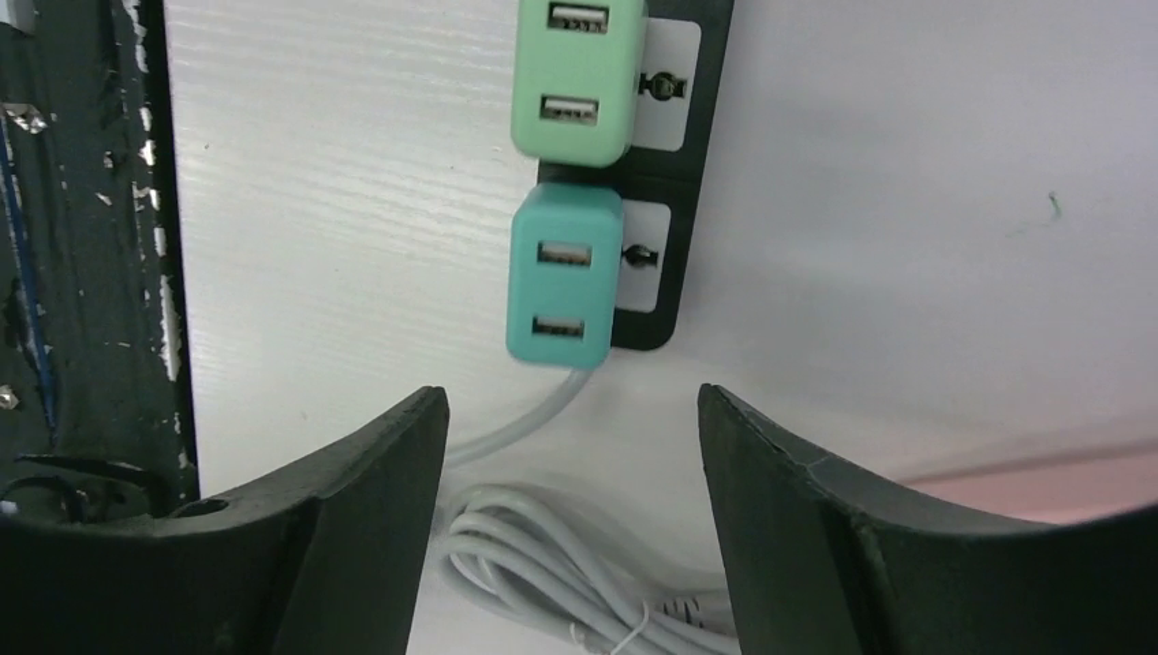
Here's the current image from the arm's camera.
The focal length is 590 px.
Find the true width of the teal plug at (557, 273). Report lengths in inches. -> Around 1.0 inches, I'd say.
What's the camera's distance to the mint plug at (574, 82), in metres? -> That's 0.121 metres.
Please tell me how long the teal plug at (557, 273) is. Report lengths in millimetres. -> That's around 45 millimetres.
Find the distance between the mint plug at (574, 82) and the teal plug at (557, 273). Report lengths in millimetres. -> I get 41 millimetres.
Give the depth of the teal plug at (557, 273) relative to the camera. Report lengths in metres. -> Estimated at 0.136 metres.
